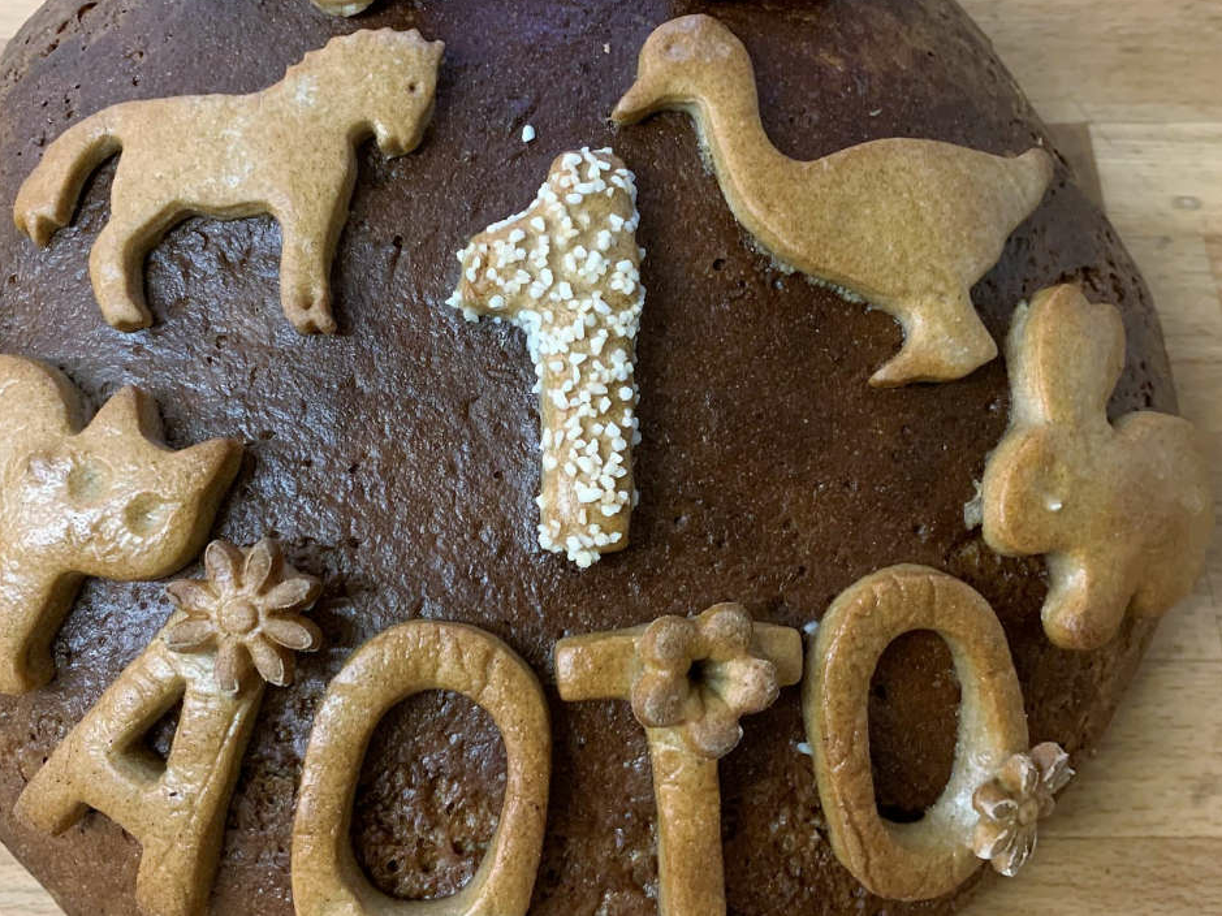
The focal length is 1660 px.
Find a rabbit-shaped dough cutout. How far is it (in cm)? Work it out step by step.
Pixel: (1093, 476)
Edge pixels: (1046, 292), (1121, 622)
Span in pixels = √((1121 − 1046)² + (622 − 292)²) = 338 px
True span ≈ 6.7 cm
Distance from the camera = focal length × true span ÷ span in pixels = 1660 × 6.7 ÷ 338 = 32.9 cm
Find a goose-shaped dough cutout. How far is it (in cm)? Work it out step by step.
Pixel: (851, 199)
Edge pixels: (642, 56), (997, 349)
Span in pixels = √((997 − 642)² + (349 − 56)²) = 460 px
True span ≈ 8.9 cm
Distance from the camera = focal length × true span ÷ span in pixels = 1660 × 8.9 ÷ 460 = 32.1 cm
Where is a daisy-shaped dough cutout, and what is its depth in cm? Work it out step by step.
Pixel: (246, 613)
Edge pixels: (176, 580), (312, 651)
Span in pixels = √((312 − 176)² + (651 − 580)²) = 153 px
True span ≈ 2.8 cm
Distance from the camera = focal length × true span ÷ span in pixels = 1660 × 2.8 ÷ 153 = 30.4 cm
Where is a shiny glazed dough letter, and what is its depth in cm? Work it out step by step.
Pixel: (847, 727)
Edge pixels: (901, 895), (914, 565)
Span in pixels = √((914 − 901)² + (895 − 565)²) = 330 px
True span ≈ 6.3 cm
Distance from the camera = focal length × true span ÷ span in pixels = 1660 × 6.3 ÷ 330 = 31.7 cm
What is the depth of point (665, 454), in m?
0.316
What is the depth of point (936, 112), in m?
0.344
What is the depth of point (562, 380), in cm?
30.6
